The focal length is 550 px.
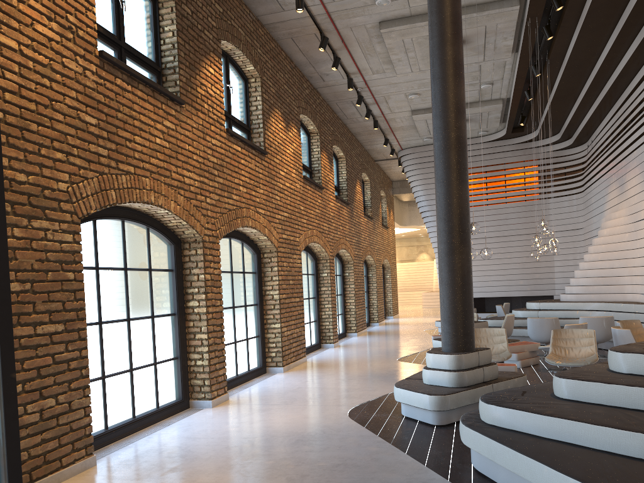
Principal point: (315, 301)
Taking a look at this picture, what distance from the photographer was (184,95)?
692 centimetres

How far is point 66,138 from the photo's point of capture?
4850 mm

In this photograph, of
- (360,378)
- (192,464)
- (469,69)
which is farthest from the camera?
(469,69)

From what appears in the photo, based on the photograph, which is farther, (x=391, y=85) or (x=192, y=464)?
(x=391, y=85)

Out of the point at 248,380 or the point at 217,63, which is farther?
the point at 248,380

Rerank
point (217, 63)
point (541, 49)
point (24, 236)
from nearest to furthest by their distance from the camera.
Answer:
point (24, 236)
point (217, 63)
point (541, 49)

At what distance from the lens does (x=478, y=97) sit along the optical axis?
1415 cm

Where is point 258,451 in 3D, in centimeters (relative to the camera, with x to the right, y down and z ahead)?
(-53, 141, 521)

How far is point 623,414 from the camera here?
150 inches

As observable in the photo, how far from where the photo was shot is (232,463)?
4.90 meters

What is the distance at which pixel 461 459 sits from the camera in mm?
4730

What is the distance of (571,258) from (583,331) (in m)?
10.2

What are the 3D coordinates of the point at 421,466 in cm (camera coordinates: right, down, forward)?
(87, 136, 457)

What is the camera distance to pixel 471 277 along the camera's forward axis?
6286 mm

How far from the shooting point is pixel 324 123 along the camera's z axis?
1366 cm

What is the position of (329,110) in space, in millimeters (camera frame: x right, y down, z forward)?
(368, -4920, 14273)

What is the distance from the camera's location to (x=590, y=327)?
9.89m

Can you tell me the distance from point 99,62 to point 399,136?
1337 cm

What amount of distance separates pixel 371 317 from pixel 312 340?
734 cm

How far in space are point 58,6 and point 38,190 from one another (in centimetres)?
170

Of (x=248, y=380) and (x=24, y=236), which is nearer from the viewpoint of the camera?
(x=24, y=236)

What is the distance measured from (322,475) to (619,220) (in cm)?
1043

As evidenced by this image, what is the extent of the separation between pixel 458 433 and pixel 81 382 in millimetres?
3609
